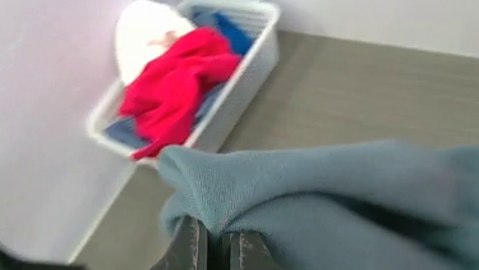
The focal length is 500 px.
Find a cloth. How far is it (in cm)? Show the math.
Location: (164, 99)
Edges: (137, 134), (223, 39)
Apparent size = √((223 − 137)² + (134 − 39)²) = 128 px
Real size ≈ 21.2 cm
Depth = focal length × real size ÷ apparent size = 500 × 21.2 ÷ 128 = 82.8 cm
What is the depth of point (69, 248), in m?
0.981
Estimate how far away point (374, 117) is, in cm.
77.7
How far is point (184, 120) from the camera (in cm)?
77.5
